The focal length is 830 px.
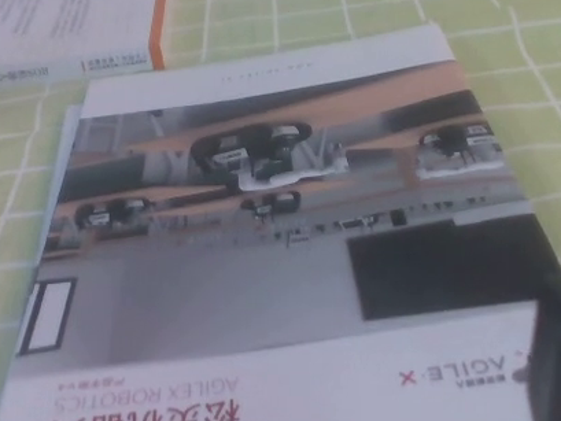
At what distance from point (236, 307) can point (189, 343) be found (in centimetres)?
2.4

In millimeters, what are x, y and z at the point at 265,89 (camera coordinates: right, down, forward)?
(-8, -68, 460)

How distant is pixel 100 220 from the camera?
1.260ft

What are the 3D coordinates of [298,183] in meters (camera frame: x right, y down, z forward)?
(0.008, -0.013, 0.389)

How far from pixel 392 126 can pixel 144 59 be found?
7.04 inches

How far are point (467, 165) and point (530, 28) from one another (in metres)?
0.164

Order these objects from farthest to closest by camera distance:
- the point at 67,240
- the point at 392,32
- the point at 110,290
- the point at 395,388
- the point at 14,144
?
1. the point at 392,32
2. the point at 14,144
3. the point at 67,240
4. the point at 110,290
5. the point at 395,388

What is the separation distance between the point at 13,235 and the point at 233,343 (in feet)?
0.478

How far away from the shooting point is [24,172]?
44.2 cm

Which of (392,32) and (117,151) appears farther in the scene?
(392,32)

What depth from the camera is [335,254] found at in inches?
13.65

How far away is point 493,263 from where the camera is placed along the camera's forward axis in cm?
33.1

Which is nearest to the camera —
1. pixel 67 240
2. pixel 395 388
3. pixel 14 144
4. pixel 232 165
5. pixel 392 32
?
pixel 395 388

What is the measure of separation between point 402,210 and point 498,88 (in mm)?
132

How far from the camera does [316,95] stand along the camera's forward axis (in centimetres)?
44.9

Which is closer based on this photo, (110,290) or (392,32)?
(110,290)

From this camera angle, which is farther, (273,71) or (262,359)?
(273,71)

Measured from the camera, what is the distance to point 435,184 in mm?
375

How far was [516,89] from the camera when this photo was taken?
0.451m

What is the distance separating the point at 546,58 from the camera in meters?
0.474

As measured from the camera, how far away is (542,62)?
1.542ft

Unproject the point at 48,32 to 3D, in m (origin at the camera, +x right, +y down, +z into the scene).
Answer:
(-0.152, -0.117, 0.542)

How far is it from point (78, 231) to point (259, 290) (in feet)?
0.317
